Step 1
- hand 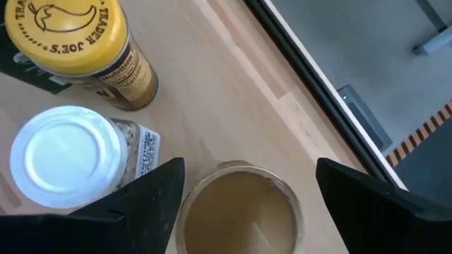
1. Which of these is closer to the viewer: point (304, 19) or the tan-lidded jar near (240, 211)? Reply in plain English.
The tan-lidded jar near (240, 211) is closer to the camera.
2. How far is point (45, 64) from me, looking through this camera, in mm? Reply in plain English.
It's 102 mm away.
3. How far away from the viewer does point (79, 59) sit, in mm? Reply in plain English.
It's roughly 102 mm from the lens.
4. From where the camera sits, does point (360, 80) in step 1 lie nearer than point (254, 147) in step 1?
no
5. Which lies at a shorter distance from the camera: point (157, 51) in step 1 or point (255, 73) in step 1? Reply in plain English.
Point (157, 51) in step 1 sits closer.
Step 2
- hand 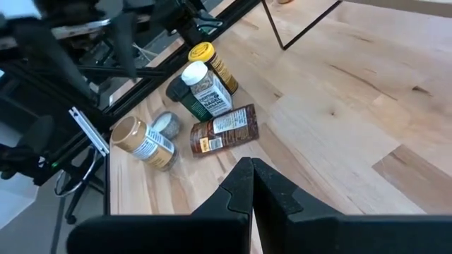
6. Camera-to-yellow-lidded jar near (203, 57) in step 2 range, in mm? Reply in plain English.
I'd say 390 mm.
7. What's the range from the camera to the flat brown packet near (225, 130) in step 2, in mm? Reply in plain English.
That's 402 mm.
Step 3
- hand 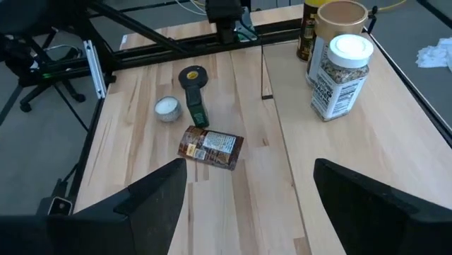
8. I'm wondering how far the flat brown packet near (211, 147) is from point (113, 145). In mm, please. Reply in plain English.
~237 mm
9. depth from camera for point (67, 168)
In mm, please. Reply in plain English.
It's roughly 1387 mm from the lens.
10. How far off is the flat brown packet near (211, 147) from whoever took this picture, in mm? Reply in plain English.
479 mm from the camera.
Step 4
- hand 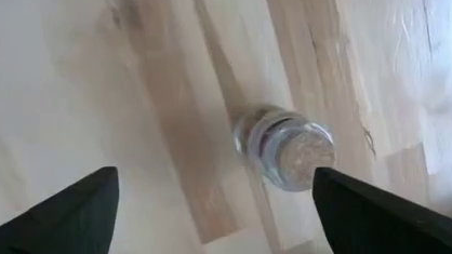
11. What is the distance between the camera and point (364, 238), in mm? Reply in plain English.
I'd say 85 mm.
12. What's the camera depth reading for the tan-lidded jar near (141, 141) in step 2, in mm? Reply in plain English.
About 378 mm.
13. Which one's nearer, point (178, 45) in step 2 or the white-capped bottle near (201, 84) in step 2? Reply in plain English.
The white-capped bottle near (201, 84) in step 2 is nearer the lens.
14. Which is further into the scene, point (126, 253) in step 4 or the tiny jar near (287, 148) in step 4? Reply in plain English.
Point (126, 253) in step 4, by depth.
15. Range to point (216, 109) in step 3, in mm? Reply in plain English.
Roughly 552 mm.
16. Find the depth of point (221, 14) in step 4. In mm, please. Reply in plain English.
It's roughly 212 mm from the lens.
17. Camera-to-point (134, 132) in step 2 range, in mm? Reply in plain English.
It's 366 mm away.
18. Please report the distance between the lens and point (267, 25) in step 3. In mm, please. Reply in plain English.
I'd estimate 697 mm.
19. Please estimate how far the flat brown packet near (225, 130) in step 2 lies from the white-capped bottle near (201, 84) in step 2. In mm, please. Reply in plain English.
It's about 89 mm.
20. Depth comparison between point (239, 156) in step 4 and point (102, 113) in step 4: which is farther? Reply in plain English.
My answer is point (239, 156) in step 4.
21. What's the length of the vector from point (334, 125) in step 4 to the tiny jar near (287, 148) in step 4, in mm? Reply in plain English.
That's roughly 72 mm.
